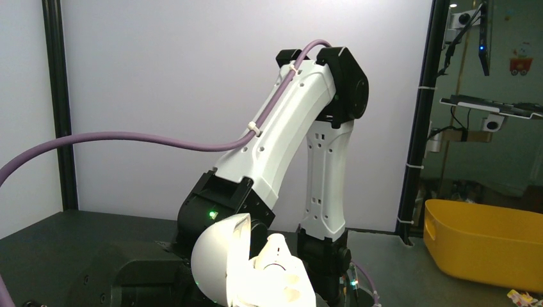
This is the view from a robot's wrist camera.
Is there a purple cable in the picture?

Yes, a purple cable is visible.

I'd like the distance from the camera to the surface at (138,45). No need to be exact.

About 0.77m

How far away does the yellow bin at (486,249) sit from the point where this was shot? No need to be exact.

About 0.55m

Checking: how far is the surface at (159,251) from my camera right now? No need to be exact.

About 0.22m

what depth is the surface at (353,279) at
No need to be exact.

About 0.56m

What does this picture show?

It shows a white and black robot arm standing in front of a plain light-coloured wall.

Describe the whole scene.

A white and black robot arm with a cable along it stands on a dark surface, in front of pale panels framed by black posts. A yellow container sits at the right with a few small colourful items near it. Behind it, some equipment is mounted in a dimmer, greenish area.

